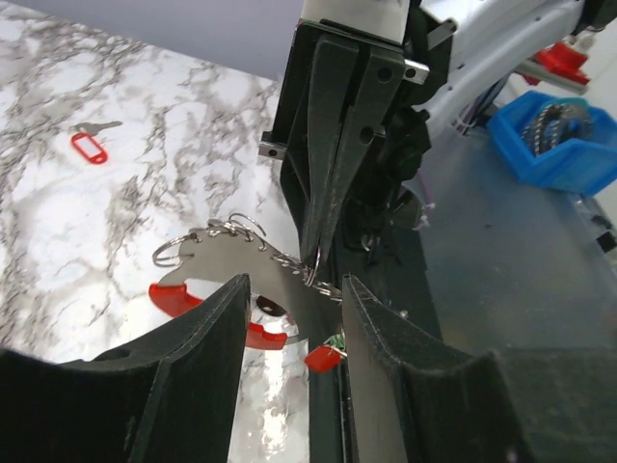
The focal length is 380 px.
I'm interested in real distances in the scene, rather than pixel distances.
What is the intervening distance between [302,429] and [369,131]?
10.02 inches

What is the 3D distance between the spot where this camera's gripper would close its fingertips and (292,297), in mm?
67

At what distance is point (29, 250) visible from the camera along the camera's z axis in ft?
1.121

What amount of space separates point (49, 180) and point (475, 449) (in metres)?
0.466

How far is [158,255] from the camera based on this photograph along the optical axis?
1.214 ft

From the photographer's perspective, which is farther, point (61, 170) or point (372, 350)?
point (61, 170)

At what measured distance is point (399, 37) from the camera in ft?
0.669

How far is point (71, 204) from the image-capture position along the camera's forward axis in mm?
384

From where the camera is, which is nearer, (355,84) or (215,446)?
(215,446)

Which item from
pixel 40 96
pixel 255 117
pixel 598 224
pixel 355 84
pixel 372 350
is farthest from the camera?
pixel 598 224

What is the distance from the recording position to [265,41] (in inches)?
25.83

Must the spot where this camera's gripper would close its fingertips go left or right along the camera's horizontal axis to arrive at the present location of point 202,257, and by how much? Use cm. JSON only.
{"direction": "left", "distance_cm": 4.5}

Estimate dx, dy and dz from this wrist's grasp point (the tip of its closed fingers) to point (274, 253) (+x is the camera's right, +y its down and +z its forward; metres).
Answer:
(-0.013, -0.010, 0.045)

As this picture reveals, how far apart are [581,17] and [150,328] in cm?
52.4

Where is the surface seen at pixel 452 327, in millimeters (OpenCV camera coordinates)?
(167, 108, 444)

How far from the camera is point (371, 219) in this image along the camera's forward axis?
49.8cm

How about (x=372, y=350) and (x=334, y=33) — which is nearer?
(x=372, y=350)

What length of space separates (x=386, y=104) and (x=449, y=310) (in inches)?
12.78

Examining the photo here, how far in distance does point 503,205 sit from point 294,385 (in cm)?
49.3

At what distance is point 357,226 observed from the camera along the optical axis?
48.5 cm

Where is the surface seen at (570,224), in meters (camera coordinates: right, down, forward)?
(0.470, -0.022, 0.678)

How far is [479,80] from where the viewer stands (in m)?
0.400

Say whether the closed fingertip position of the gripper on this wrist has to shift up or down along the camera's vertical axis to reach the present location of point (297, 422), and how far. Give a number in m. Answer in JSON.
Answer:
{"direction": "down", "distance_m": 0.143}

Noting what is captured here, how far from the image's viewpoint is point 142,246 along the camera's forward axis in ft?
1.248

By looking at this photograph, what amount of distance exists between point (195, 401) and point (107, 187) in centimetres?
39.7

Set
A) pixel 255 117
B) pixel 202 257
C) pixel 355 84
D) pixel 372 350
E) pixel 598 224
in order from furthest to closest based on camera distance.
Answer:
pixel 598 224, pixel 255 117, pixel 355 84, pixel 202 257, pixel 372 350

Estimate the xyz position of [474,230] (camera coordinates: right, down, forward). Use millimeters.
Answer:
(250, -9, 574)
